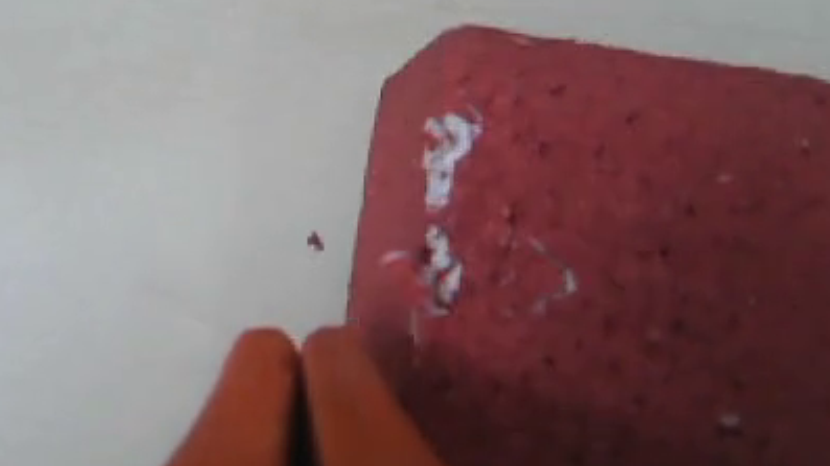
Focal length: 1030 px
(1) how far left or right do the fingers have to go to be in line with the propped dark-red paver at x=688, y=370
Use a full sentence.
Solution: The lateral offset of the propped dark-red paver at x=688, y=370 from the gripper fingertips is 4.6 centimetres right.
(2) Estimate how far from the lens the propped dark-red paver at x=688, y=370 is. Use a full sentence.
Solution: From the viewpoint of this photo, the propped dark-red paver at x=688, y=370 is 12.5 centimetres away.
